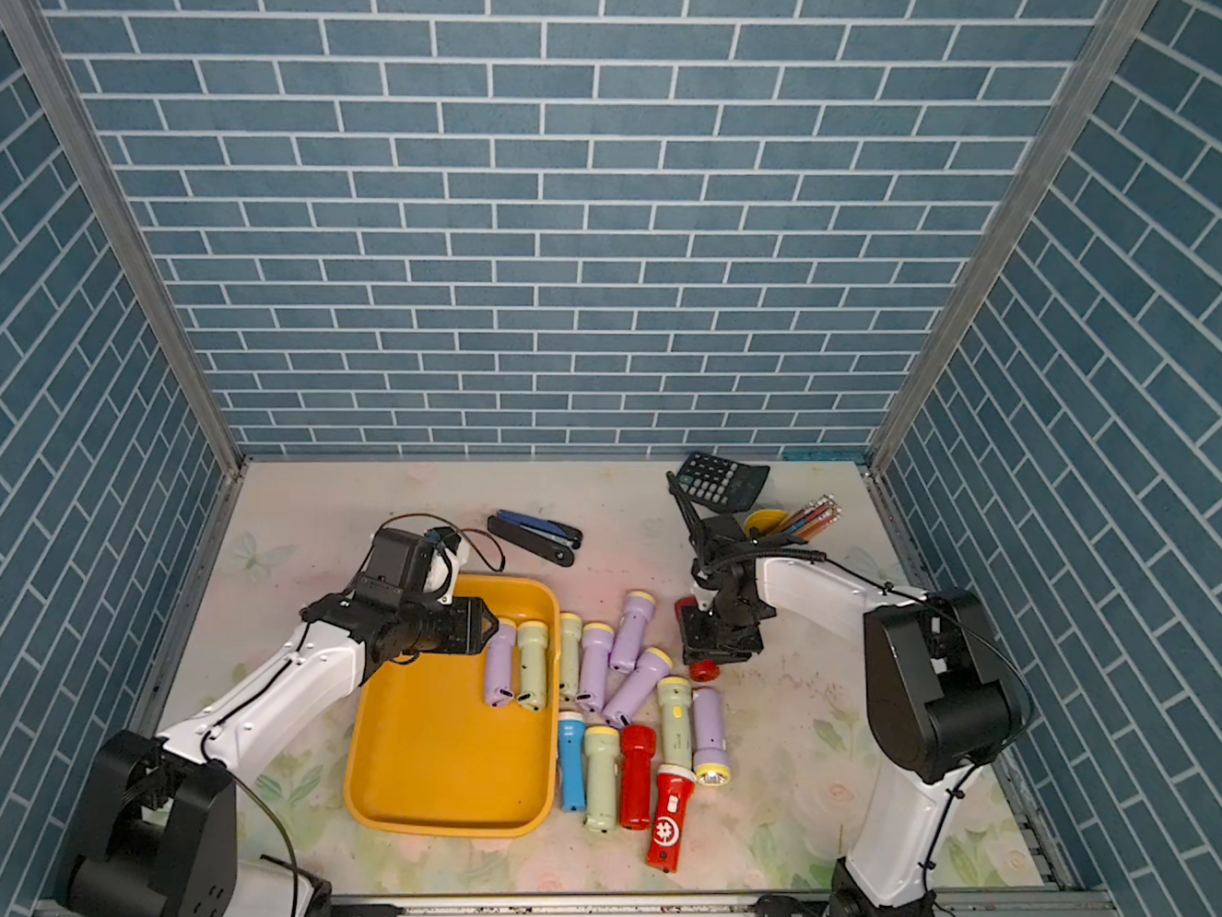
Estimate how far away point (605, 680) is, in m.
0.940
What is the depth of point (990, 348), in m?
0.995
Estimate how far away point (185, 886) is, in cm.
42.1
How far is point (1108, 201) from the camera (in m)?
0.789
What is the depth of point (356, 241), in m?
0.966
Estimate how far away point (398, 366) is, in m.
1.128
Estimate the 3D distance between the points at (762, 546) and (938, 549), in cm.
56.6
